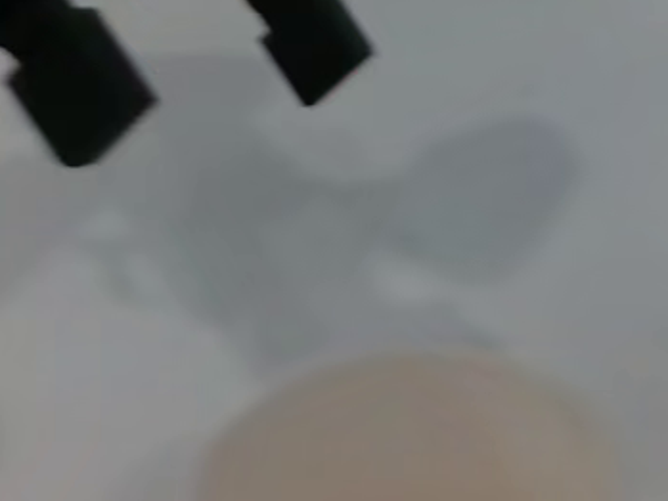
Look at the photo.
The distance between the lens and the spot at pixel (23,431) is 342 mm.
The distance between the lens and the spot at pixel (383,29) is 539 mm.
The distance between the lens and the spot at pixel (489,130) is 458 mm.
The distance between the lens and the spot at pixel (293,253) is 402 mm.
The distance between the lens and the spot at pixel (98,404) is 349 mm.
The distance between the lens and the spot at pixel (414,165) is 441 mm.
